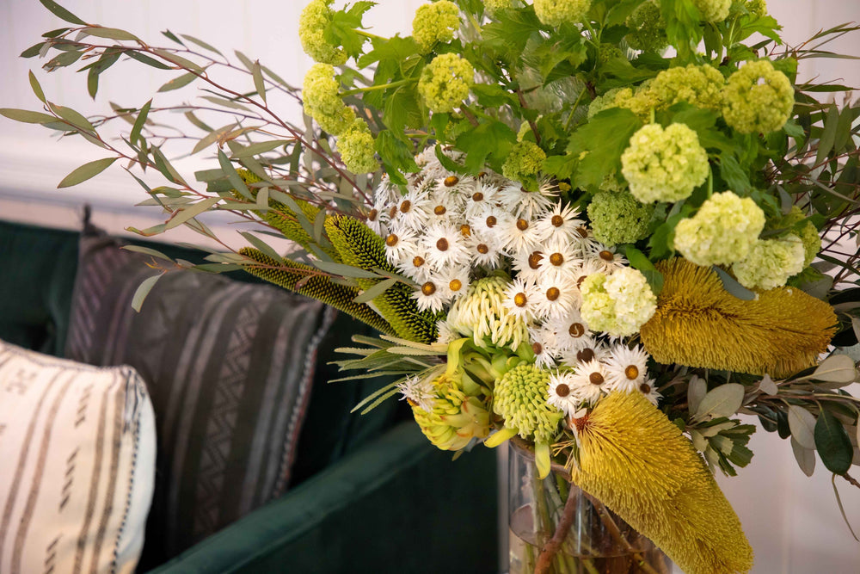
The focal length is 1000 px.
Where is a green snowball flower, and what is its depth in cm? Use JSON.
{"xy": [720, 231], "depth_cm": 67.6}
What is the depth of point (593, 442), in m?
0.810
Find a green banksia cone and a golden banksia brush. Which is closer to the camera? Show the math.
Green banksia cone: at (315, 288), depth ≈ 93.6 cm
Golden banksia brush: at (734, 324), depth ≈ 78.4 cm
Compare the depths: 78.4 < 93.6
Answer: golden banksia brush
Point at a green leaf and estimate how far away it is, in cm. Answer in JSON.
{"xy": [833, 443], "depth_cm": 84.1}
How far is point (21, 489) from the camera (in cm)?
136.5
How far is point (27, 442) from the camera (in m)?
1.392
